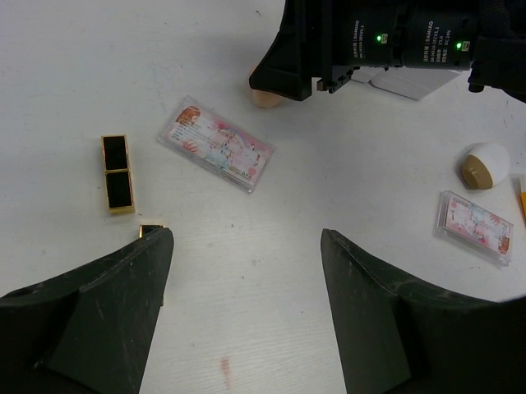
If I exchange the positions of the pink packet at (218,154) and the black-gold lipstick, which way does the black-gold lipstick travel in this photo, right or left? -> right
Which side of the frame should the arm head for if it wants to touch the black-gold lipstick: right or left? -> left
